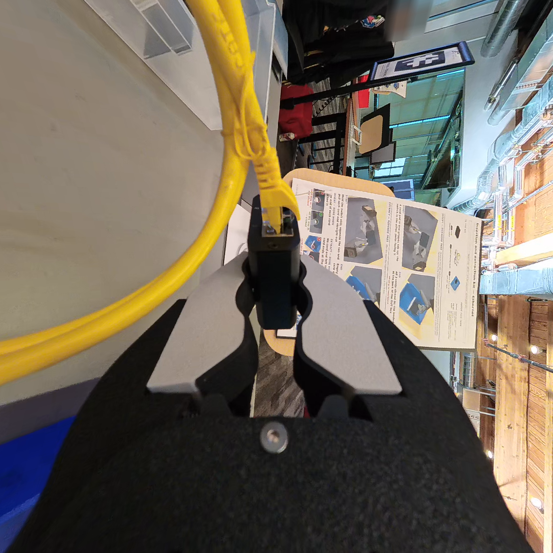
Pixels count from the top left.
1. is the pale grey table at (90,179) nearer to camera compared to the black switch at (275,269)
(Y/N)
N.
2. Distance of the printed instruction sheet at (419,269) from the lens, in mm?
Somewhere near 455 millimetres.
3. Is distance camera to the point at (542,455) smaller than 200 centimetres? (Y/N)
N.
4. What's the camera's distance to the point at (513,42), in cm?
The camera is 421 centimetres from the point at (513,42).
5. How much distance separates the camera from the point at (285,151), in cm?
It's 258 centimetres away.
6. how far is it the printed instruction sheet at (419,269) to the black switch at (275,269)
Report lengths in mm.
I'd say 458 millimetres.
